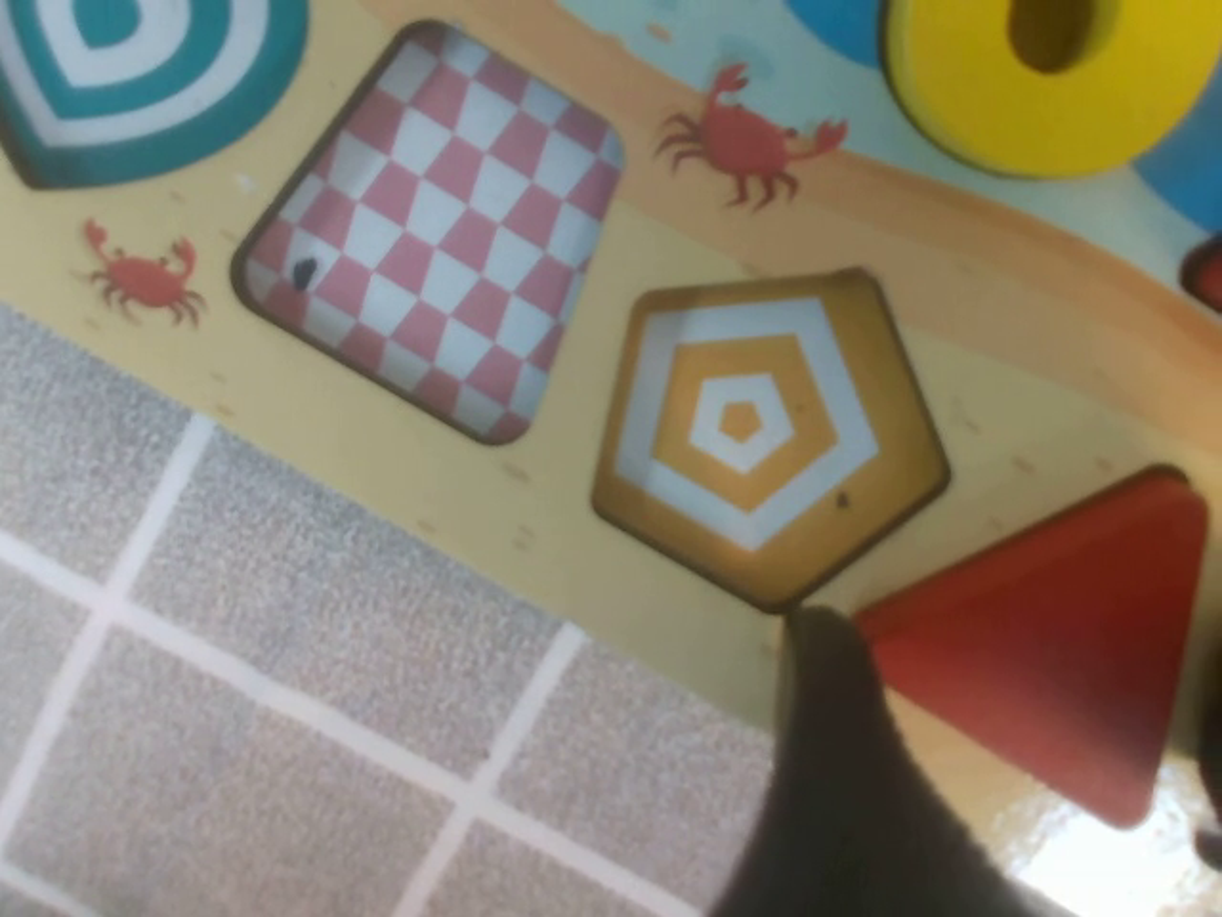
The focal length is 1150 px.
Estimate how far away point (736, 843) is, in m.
0.138
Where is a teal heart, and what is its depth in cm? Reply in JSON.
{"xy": [121, 90], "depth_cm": 12.2}
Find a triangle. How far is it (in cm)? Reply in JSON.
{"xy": [1041, 644], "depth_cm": 12.2}
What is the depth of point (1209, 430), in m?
0.119
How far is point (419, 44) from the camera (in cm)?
11.9
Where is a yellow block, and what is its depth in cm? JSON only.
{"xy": [1028, 86], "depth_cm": 11.1}
